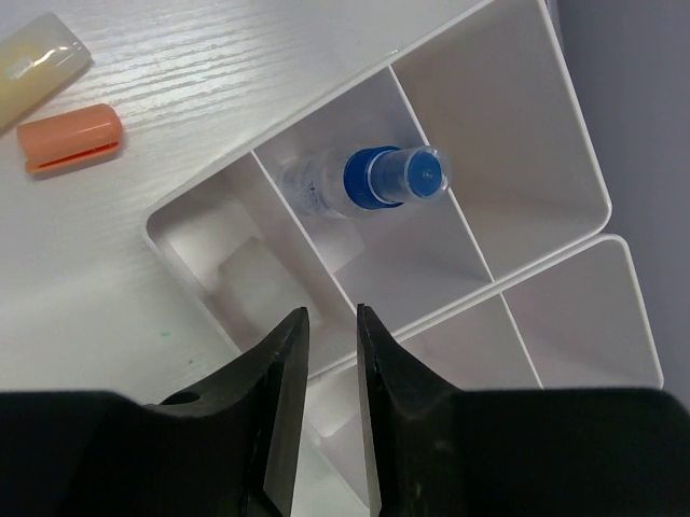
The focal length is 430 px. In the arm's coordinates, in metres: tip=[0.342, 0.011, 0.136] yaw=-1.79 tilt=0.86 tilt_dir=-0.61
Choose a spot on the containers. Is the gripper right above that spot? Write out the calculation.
Containers: at (507, 108)
Going straight down, the gripper lands at: (264, 278)
Error right in the image ≈ 0.076 m
Error up in the image ≈ 0.077 m
Image right, in the arm's axes = (cos(yaw), sin(yaw)) = (cos(-1.79), sin(-1.79)) = (-0.217, -0.976)
Image up, in the arm's axes = (-sin(yaw), cos(yaw)) = (0.976, -0.217)
Move = error right * image right + error up * image up = 0.076 * (-0.217, -0.976) + 0.077 * (0.976, -0.217) = (0.059, -0.091) m
Target = tip + move = (0.342, 0.011) + (0.059, -0.091) = (0.401, -0.080) m
Distance to move = sqrt(0.059^2 + (-0.091)^2) = 0.108 m
Lined up (within 0.02 m)? 0.108 >= 0.02, so no
